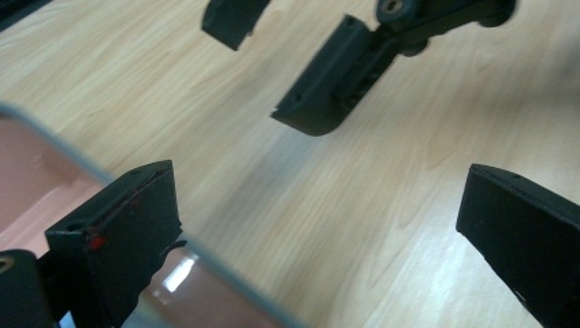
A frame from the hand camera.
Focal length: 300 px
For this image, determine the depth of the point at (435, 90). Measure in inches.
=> The estimated depth of the point at (435, 90) from the camera is 11.0 inches.
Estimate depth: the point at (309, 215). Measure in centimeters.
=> Measured from the camera, the point at (309, 215) is 22.6 centimeters away.
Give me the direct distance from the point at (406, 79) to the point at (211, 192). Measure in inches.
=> In the real scene, the point at (406, 79) and the point at (211, 192) are separated by 8.3 inches, point to point.
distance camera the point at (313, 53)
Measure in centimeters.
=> Looking through the camera, the point at (313, 53) is about 30.8 centimeters away.
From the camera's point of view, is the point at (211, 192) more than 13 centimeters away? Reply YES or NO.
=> YES.
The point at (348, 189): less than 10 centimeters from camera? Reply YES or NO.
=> NO.
